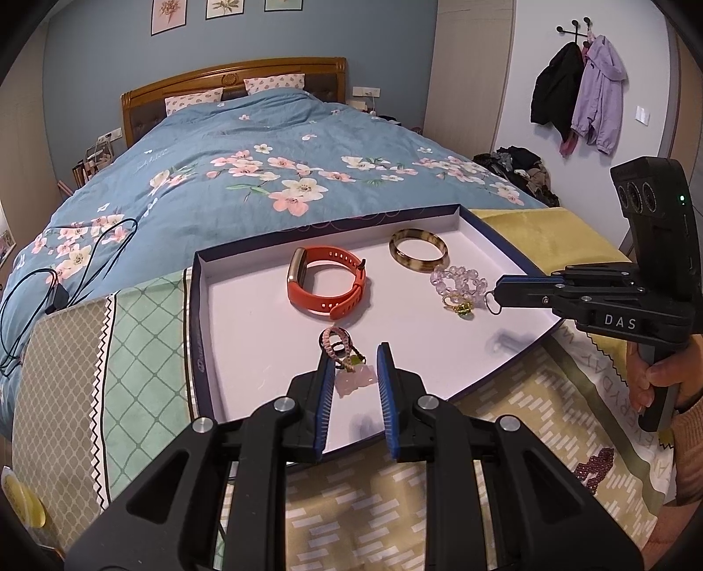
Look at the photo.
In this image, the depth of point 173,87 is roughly 124.3 cm.
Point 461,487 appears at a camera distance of 4.5 cm.
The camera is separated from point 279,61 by 146.8 cm.
